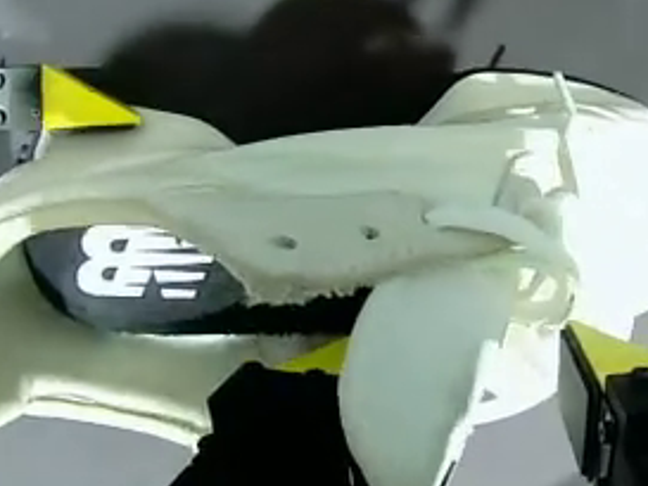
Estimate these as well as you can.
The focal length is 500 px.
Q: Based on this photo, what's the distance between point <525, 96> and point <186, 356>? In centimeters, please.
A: 15.2 cm
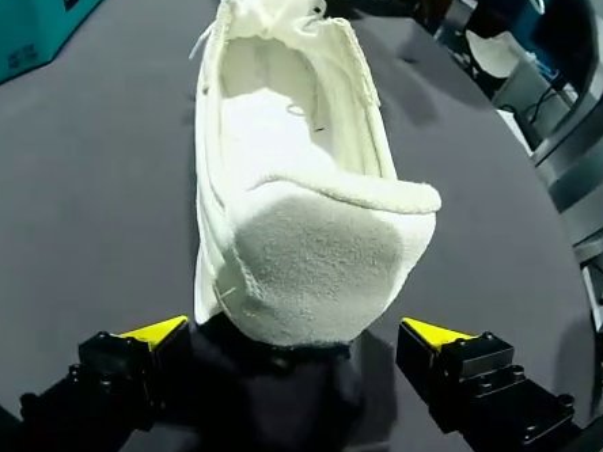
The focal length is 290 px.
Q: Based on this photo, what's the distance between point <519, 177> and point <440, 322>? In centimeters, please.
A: 22.6 cm
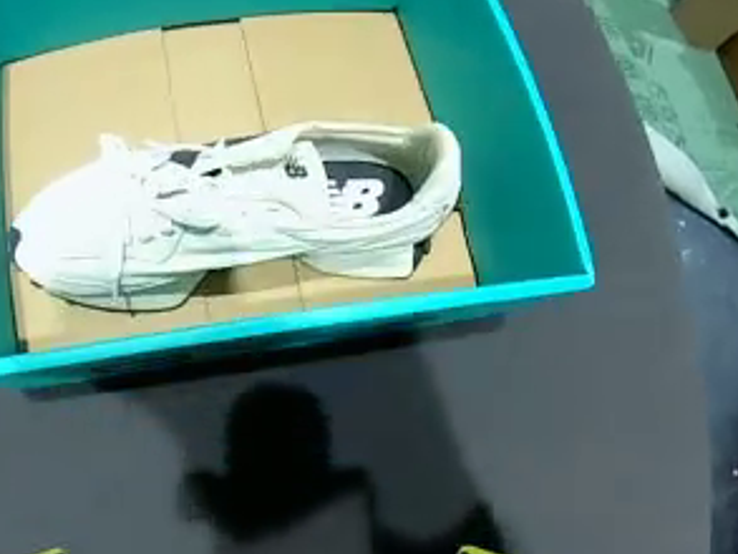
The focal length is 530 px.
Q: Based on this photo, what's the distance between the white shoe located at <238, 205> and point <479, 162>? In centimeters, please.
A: 19.8 cm
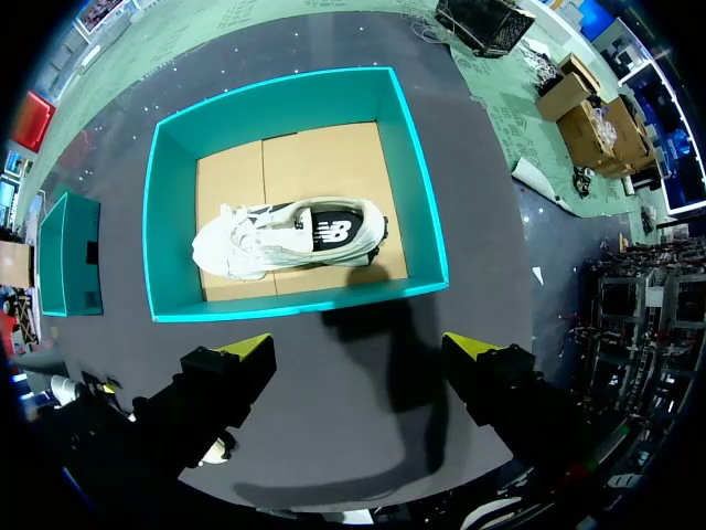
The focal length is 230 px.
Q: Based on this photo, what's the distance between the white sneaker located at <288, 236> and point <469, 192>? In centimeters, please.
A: 32.9 cm
